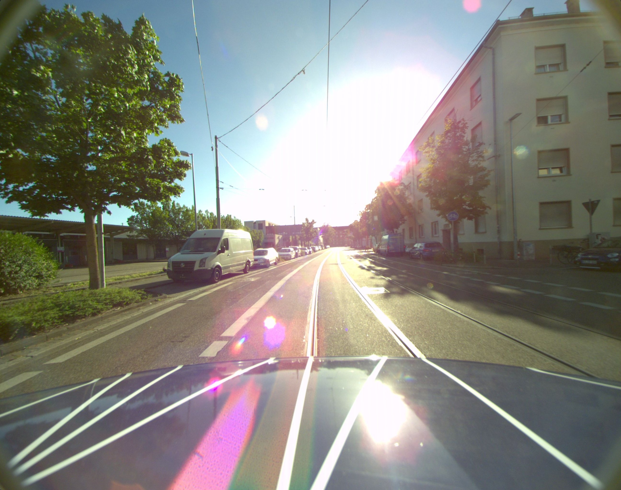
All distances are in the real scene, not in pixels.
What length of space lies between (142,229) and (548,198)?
43959 mm

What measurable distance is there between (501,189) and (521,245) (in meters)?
3.70

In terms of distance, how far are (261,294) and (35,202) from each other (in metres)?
5.84

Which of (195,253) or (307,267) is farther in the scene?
(307,267)

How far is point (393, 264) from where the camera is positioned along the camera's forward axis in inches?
645

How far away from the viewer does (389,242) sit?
2478 centimetres

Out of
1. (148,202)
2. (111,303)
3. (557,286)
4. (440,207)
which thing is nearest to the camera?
(111,303)

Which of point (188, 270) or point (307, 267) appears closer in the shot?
point (188, 270)

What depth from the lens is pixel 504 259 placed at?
13.9m

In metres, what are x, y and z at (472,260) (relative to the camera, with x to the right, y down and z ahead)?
(9.99, 0.83, 13.58)

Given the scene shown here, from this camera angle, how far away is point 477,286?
7705 mm

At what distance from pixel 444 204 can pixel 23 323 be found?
58.2ft

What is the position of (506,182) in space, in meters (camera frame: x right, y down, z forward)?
(12.10, -4.06, 13.56)

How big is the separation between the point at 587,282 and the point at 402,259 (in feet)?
44.4

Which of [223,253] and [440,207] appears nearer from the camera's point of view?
[223,253]

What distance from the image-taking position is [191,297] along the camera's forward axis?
7.63 m

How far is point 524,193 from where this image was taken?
13.4 meters

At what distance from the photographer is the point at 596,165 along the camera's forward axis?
13.0 meters

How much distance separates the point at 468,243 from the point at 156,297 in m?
20.8

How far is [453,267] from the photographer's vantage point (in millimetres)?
12953

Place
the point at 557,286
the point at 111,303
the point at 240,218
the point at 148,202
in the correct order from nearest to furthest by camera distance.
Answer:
1. the point at 111,303
2. the point at 148,202
3. the point at 557,286
4. the point at 240,218

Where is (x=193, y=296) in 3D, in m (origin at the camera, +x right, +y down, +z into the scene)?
(-4.26, 1.75, 7.85)

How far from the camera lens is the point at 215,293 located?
8.14m
